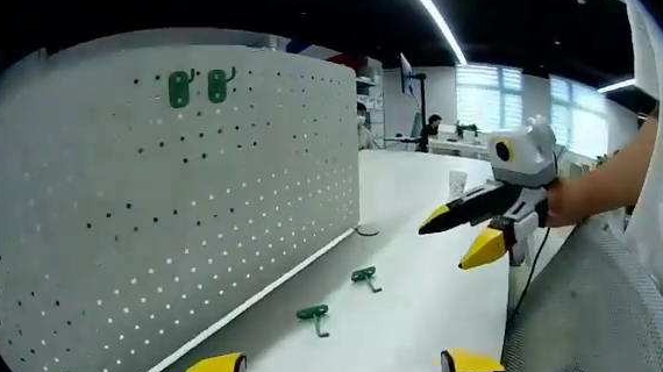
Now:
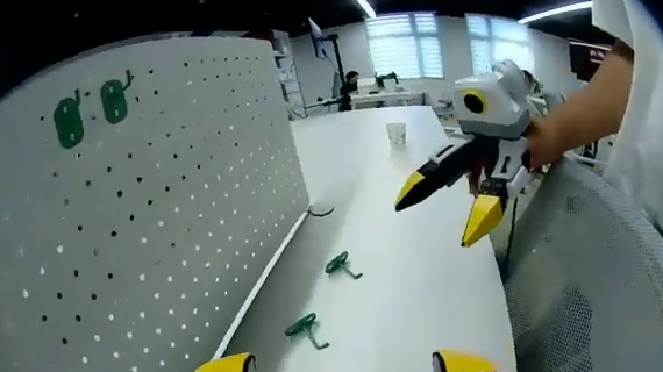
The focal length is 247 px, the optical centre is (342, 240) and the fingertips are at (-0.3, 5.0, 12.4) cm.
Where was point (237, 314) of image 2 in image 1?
[253, 296]
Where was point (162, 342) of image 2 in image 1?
[176, 289]
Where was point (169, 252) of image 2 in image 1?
[210, 221]
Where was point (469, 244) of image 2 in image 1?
[466, 267]
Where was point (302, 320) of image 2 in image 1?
[315, 308]
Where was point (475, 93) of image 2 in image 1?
[504, 142]
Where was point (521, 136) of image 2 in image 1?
[541, 187]
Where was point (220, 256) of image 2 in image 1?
[253, 243]
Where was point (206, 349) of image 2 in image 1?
[214, 312]
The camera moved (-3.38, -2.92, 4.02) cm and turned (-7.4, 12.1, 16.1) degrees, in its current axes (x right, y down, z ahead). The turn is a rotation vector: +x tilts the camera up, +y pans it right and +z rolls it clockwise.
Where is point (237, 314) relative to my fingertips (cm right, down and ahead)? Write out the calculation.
In image 1: (253, 296)
Lens distortion: too large to triangulate
Depth ≈ 31.5 cm
Right of the camera ≈ -14.7 cm
Down from the camera ≈ 10.4 cm
Offset = (right, down, depth) - fingertips = (-14.7, 10.4, 31.5) - (-0.3, 5.0, 12.4) = (-14.4, 5.4, 19.1) cm
Would closing now pinch that exact spot? no
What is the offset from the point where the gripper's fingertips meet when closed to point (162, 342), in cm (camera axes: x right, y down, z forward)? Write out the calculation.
In image 1: (176, 289)
Lens distortion: too large to triangulate
Depth ≈ 18.8 cm
Right of the camera ≈ -18.6 cm
Down from the camera ≈ 10.5 cm
Offset = (right, down, depth) - fingertips = (-18.6, 10.5, 18.8) - (-0.3, 5.0, 12.4) = (-18.3, 5.5, 6.4) cm
Would closing now pinch that exact spot? no
